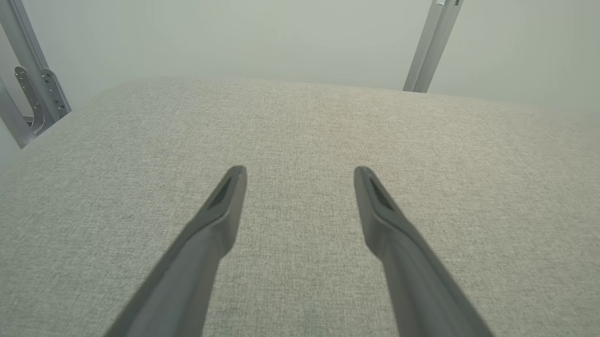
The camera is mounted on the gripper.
the spot at pixel (234, 193) vs the spot at pixel (262, 160), which is further away spot at pixel (262, 160)
Pick the nearer of the spot at pixel (12, 15) and the spot at pixel (138, 172). spot at pixel (138, 172)
Guess how far the spot at pixel (392, 14) is from the lens. Measure in millimeters. Leave out the unit. 628
